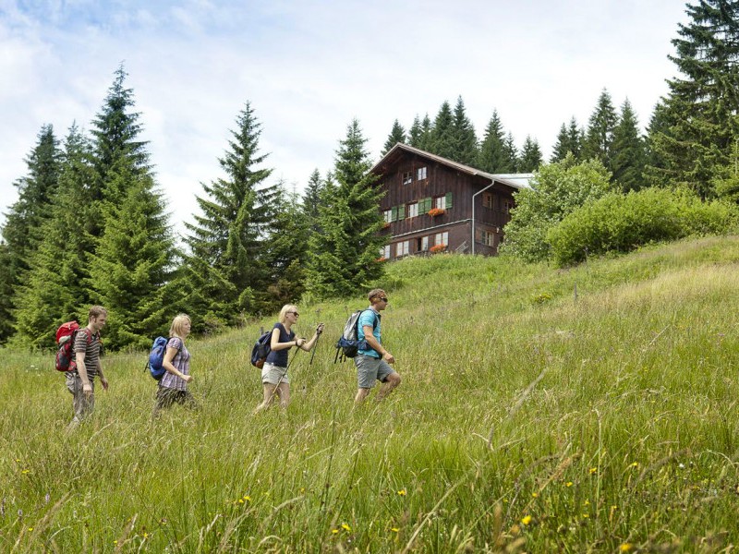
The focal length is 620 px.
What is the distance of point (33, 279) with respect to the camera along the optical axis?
29.0 meters

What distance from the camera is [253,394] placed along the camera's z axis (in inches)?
345

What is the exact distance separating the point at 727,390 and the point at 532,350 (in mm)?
3125

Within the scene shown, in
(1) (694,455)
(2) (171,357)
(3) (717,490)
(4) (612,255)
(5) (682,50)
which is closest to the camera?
(3) (717,490)

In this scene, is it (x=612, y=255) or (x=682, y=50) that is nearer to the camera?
(x=612, y=255)

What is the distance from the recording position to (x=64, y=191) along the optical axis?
108 ft

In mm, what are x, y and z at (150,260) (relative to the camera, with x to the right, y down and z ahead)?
(-9107, -671, 25547)

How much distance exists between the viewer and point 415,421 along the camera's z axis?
16.9ft

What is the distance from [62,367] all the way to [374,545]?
21.7ft

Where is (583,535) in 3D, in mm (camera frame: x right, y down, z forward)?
(749, 905, 2156)

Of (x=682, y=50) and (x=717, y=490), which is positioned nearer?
(x=717, y=490)

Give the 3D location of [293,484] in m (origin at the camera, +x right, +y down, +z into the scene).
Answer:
(-0.34, 0.92, 2.74)

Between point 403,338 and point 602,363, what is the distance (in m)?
5.75

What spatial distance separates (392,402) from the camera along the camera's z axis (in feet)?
21.8

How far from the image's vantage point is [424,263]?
3469cm

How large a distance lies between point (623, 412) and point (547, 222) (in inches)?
1202

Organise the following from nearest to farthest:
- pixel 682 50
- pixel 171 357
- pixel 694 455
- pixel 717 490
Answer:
pixel 717 490
pixel 694 455
pixel 171 357
pixel 682 50

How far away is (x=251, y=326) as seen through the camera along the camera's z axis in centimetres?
2588

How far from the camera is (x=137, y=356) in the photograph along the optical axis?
55.1 ft

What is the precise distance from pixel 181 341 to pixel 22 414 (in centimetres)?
218

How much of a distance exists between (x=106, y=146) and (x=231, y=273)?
9.32 meters

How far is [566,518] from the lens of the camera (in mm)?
2301

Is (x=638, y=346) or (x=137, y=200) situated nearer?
(x=638, y=346)
